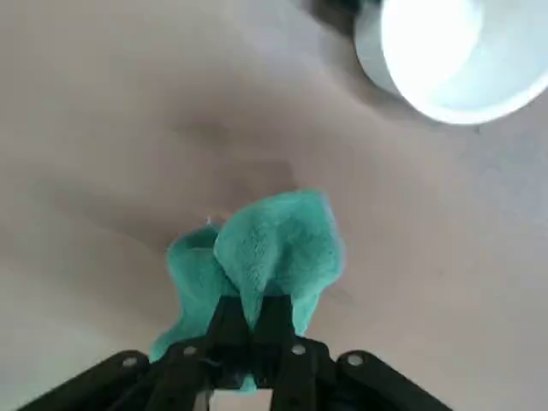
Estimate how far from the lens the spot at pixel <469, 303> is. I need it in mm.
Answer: 335 mm
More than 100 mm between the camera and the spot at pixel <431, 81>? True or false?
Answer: true
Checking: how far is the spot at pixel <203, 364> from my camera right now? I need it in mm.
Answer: 96 mm
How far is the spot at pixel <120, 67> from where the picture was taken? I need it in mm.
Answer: 236 mm
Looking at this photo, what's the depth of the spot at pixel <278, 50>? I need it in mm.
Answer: 233 mm
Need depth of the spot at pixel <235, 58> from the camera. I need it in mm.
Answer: 234 mm
